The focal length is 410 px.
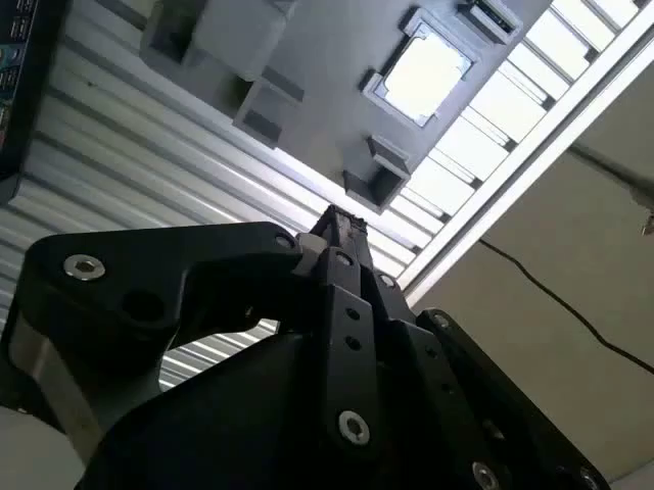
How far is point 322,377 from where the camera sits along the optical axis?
7.1cm

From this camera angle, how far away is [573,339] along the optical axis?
1.55m

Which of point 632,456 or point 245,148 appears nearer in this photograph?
point 245,148

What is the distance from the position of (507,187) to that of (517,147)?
1.37 inches

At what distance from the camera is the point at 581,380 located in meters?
1.68

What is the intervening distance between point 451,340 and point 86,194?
340mm

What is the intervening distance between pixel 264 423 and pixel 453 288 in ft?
4.69

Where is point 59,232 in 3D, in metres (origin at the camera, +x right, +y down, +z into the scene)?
(-0.239, -0.011, 0.359)

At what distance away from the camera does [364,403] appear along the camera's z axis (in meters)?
0.07

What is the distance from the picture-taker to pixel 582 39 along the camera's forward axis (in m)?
0.28

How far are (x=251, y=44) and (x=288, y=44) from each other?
0.14 metres

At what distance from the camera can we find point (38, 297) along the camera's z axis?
0.215 feet

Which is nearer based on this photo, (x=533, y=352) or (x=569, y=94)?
(x=569, y=94)

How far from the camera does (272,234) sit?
0.352 feet

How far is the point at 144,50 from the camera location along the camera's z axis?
0.802ft

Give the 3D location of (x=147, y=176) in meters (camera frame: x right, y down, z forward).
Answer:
(-0.148, -0.057, 0.333)

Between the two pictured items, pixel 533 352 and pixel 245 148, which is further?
pixel 533 352

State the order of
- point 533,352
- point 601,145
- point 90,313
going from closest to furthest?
1. point 90,313
2. point 601,145
3. point 533,352

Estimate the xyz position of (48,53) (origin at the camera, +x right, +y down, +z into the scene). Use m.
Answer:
(-0.189, -0.130, 0.273)

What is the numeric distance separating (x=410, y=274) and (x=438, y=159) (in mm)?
115

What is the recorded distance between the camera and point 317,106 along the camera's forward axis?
0.985ft

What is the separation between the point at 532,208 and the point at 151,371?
4.472 feet

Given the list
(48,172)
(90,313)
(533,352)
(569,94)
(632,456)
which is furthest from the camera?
(632,456)
